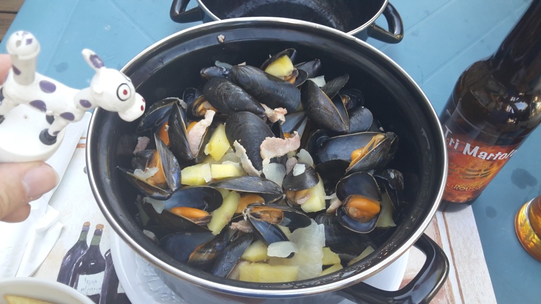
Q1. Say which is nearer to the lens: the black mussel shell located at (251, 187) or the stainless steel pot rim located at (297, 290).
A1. The stainless steel pot rim.

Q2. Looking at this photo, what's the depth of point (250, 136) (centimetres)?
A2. 32.1cm.

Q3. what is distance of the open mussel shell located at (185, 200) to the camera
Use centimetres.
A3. 31.1cm.

